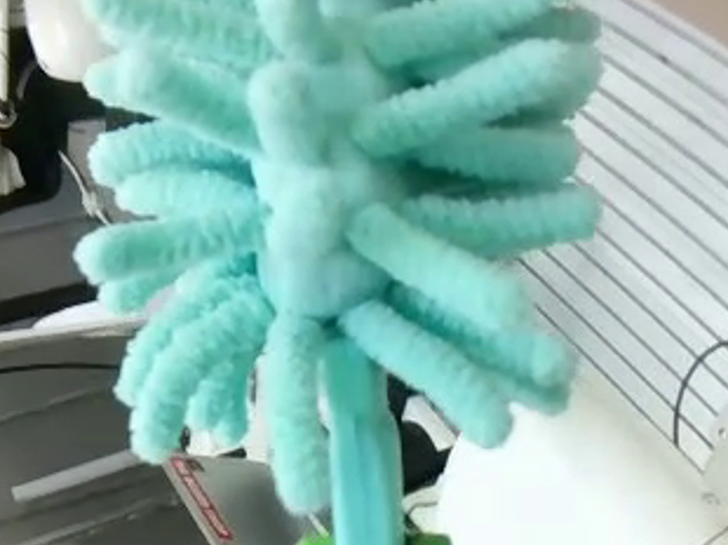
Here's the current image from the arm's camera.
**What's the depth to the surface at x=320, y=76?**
Depth: 3.8 in.

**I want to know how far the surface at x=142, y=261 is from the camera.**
Approximately 4.4 in.

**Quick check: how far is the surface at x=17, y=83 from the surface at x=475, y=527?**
93.1 in or so.

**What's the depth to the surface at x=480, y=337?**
Approximately 4.0 in.

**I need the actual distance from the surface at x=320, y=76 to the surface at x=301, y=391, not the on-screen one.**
They're about 1.5 in apart.

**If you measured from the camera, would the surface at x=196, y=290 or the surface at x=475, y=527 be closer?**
That would be the surface at x=196, y=290.

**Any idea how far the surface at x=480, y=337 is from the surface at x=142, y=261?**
Approximately 1.8 in.

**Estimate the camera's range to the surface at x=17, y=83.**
Depth: 92.6 in.

